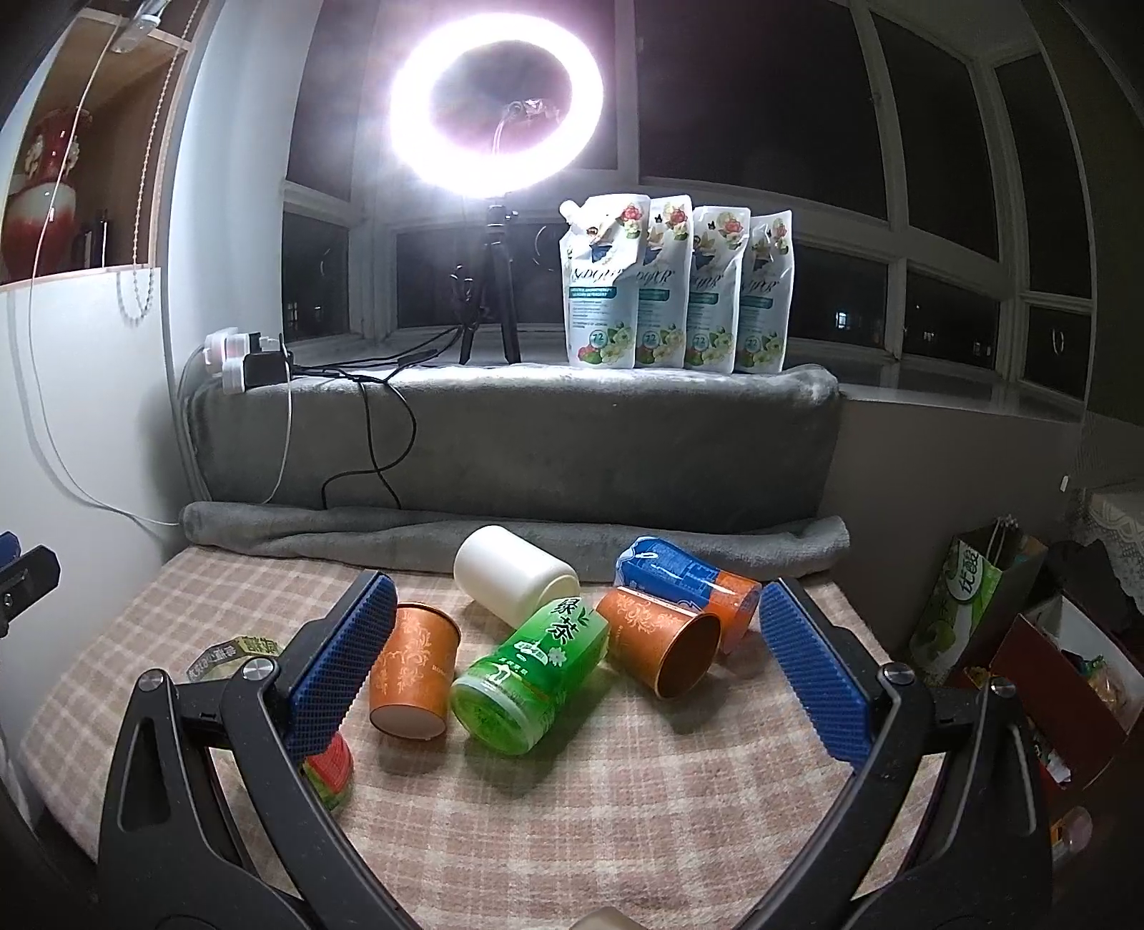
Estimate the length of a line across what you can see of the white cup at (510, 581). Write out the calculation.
True span ≈ 6.8 cm
Opposite edges: (489, 611), (537, 547)
Apparent span = √((537 − 489)² + (611 − 547)²) = 80 px
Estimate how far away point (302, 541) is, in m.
0.438
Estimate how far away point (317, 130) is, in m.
0.725
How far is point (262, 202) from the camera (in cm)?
56.6
